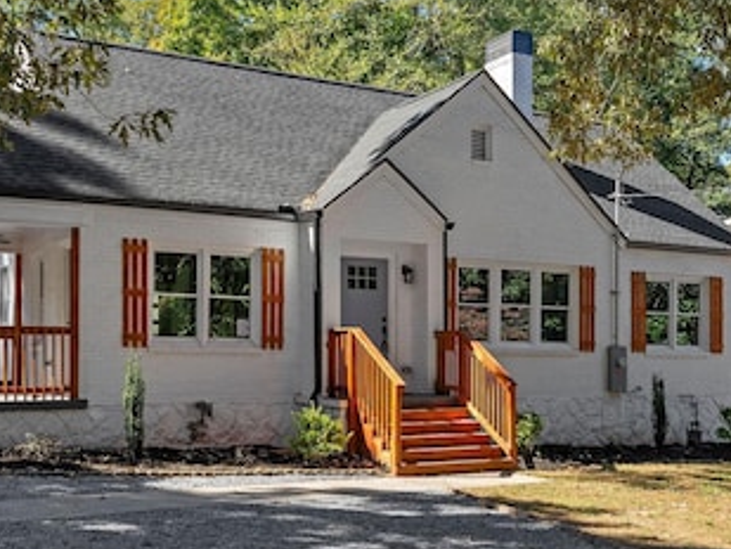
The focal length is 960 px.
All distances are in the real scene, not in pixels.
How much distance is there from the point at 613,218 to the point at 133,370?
9412 millimetres

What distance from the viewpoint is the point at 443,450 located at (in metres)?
12.8

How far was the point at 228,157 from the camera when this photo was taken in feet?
50.5

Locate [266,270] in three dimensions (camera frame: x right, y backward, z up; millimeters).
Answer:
(-1471, -14322, 41)

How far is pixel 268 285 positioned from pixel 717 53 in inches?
271

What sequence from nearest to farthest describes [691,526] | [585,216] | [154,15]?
[691,526]
[585,216]
[154,15]

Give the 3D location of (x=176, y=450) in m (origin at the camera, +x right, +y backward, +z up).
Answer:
(-2.63, -13.30, -2.46)

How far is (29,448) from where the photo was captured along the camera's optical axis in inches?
478

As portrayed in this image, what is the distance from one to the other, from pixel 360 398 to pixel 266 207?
127 inches

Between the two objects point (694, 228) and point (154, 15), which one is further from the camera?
point (154, 15)

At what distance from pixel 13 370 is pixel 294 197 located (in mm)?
4858

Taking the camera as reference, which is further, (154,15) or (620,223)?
(154,15)

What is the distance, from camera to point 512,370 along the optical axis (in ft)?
53.3

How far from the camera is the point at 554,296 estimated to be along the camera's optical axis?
17.2 meters

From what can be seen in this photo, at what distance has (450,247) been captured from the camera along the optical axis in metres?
15.8

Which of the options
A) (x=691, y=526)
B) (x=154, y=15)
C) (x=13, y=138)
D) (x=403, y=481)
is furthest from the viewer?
(x=154, y=15)

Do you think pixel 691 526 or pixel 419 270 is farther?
pixel 419 270

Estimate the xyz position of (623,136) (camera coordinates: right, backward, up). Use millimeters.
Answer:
(3477, -13139, 1852)

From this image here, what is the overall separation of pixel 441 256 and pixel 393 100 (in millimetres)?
5056

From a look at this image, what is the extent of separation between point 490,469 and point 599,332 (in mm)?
5242

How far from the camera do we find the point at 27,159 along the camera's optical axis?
13.5m

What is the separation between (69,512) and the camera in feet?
28.7

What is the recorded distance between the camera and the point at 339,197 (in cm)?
1422
